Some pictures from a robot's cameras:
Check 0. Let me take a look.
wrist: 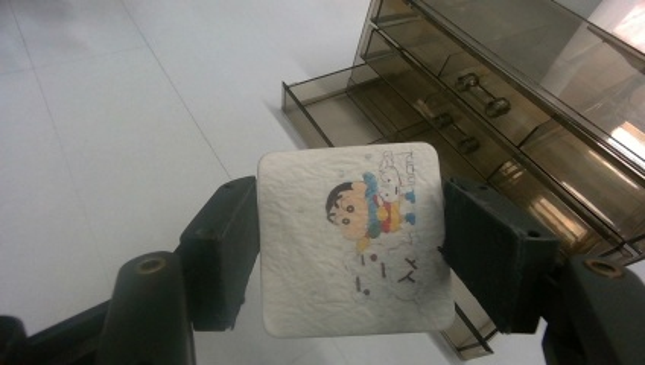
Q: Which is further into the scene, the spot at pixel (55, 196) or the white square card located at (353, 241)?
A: spot at pixel (55, 196)
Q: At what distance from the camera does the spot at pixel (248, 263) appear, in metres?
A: 0.082
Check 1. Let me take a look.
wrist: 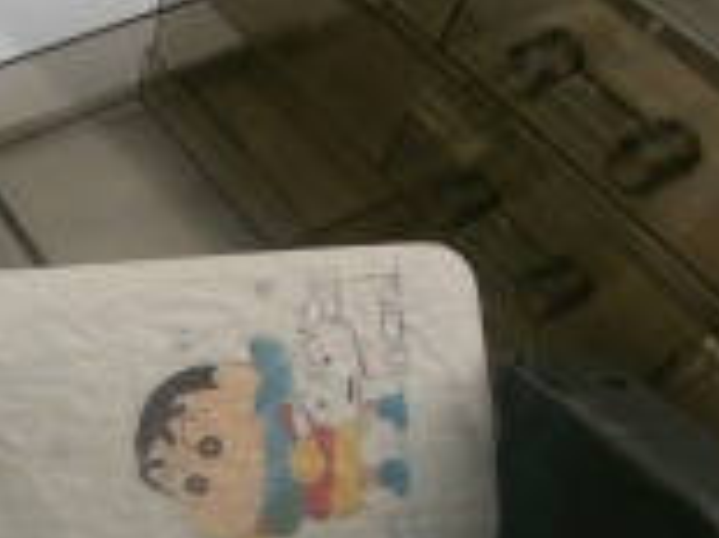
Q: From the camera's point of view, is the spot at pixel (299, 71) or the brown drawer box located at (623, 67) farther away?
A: spot at pixel (299, 71)
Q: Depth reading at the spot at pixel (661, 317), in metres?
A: 0.194
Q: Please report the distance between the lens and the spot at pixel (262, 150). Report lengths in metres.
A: 0.262
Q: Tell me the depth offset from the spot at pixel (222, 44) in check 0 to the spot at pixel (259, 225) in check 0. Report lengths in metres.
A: -0.239
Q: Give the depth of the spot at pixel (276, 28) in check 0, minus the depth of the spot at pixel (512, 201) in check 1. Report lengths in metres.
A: 0.154
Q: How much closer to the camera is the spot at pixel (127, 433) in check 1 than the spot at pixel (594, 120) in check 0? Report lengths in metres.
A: 0.088
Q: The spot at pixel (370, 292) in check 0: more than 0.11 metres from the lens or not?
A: no
